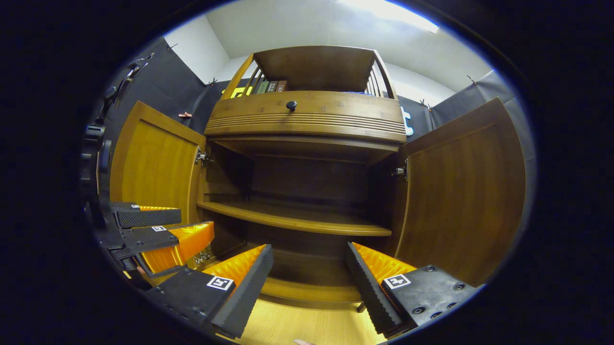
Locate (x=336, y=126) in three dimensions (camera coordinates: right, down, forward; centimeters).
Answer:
(6.7, -13.2, 33.5)

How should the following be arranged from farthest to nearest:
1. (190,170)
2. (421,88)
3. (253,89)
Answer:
(421,88), (253,89), (190,170)

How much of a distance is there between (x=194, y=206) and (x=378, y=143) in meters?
0.548

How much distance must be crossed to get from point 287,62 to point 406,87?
1139mm

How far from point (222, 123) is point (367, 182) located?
2.082 feet

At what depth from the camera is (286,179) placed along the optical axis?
0.703 metres

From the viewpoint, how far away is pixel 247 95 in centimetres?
39.5

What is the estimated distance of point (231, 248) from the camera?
0.576 m

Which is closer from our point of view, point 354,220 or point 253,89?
point 354,220

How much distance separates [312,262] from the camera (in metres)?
0.628

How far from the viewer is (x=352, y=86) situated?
2.339 feet

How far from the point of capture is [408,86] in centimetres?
99.3

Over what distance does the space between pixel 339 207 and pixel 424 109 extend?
4.071 ft

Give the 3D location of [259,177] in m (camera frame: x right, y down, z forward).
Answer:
(-0.232, 0.004, 0.717)

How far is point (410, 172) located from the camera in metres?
0.274

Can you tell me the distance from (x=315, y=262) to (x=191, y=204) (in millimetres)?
608

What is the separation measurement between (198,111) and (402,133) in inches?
50.30

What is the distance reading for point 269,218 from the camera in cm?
37.9

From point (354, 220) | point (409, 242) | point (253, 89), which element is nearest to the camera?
point (409, 242)

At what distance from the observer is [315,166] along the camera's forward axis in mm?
701

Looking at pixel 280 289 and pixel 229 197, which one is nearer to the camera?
pixel 280 289

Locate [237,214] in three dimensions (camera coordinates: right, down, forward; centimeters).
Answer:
(-18.9, 11.7, 36.8)

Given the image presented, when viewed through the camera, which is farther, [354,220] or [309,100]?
[354,220]
